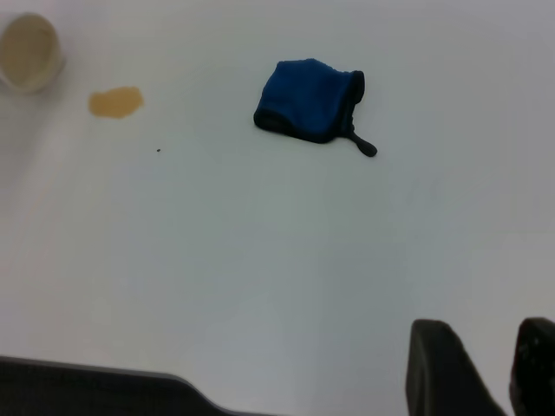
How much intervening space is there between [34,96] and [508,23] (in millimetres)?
621

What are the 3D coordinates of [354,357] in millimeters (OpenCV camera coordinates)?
(72, 128, 467)

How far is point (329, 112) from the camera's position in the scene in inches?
24.25

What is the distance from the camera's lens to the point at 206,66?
2.213 ft

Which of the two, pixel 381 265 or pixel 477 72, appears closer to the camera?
pixel 381 265

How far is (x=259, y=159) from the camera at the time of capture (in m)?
0.591

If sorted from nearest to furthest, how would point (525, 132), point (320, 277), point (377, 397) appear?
point (377, 397), point (320, 277), point (525, 132)

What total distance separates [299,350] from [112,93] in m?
0.391

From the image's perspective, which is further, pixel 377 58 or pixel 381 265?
pixel 377 58

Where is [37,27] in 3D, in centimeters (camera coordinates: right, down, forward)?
(-28.6, -22.6, 64.8)

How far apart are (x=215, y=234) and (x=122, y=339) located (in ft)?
0.439

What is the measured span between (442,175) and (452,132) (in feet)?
0.216

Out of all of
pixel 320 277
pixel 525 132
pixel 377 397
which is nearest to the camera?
pixel 377 397

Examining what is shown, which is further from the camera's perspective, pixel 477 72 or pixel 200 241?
pixel 477 72

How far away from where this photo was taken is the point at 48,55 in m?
0.663

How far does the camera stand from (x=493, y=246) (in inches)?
20.79

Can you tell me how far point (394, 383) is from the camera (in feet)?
1.494

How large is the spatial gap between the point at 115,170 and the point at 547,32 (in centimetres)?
58.4

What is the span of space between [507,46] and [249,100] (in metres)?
0.346

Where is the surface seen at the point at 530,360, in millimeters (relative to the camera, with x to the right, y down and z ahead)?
(59, 34, 122)

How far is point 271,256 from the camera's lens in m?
0.524

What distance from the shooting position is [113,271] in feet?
1.691

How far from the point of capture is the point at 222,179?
1.889ft
